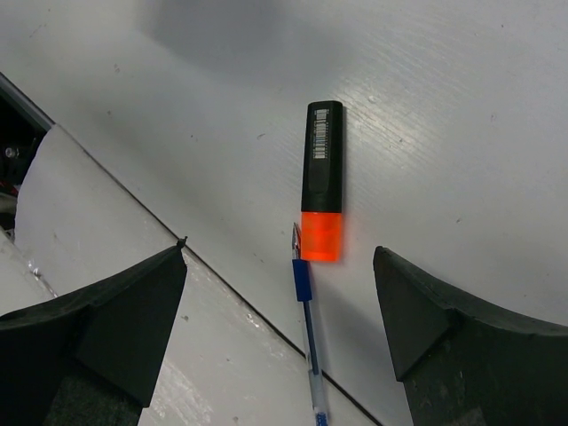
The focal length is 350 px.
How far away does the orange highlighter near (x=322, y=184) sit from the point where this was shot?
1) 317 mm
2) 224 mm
2)
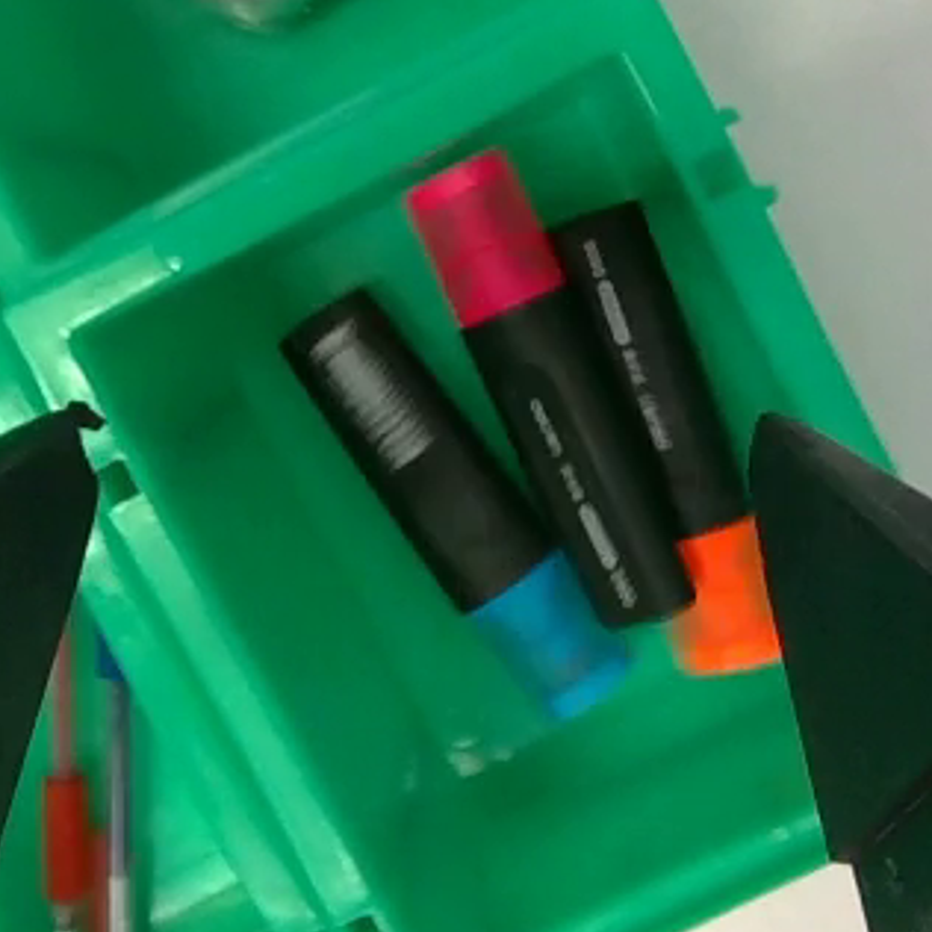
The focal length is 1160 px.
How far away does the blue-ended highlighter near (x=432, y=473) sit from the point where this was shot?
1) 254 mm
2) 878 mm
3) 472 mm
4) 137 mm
1)
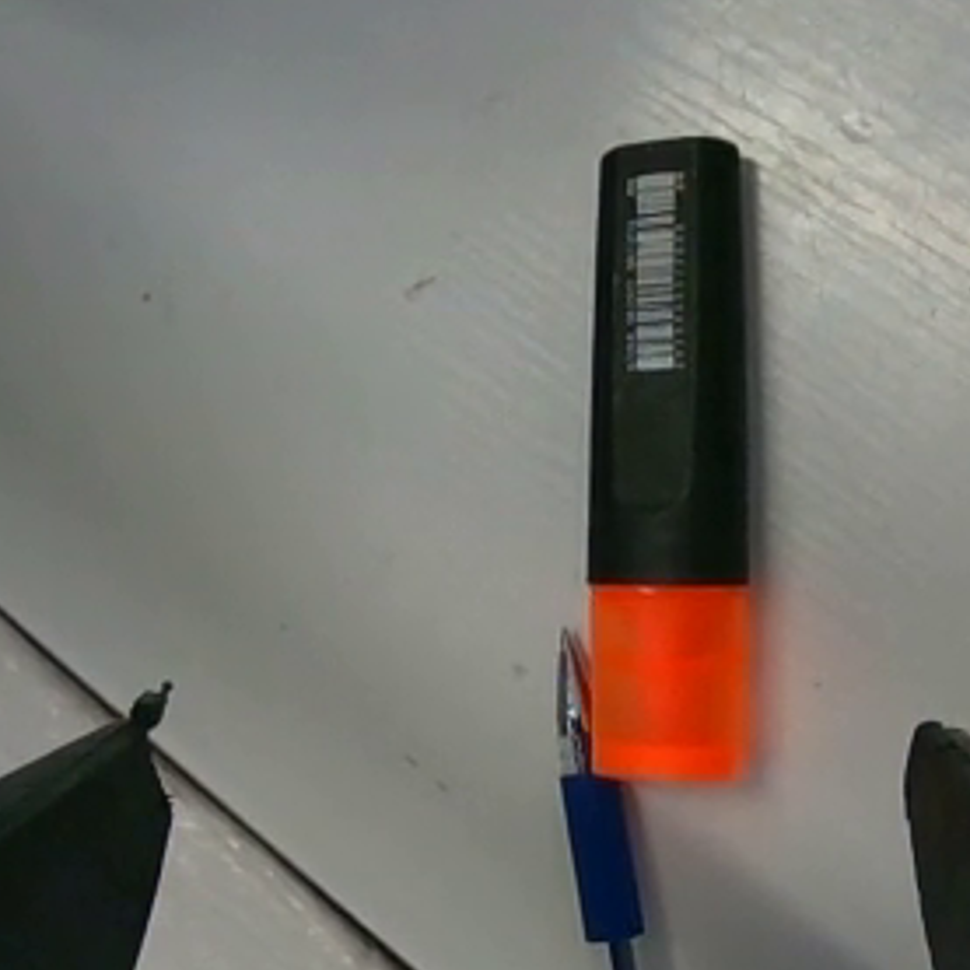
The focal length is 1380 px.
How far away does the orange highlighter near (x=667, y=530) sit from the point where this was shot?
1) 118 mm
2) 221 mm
2)
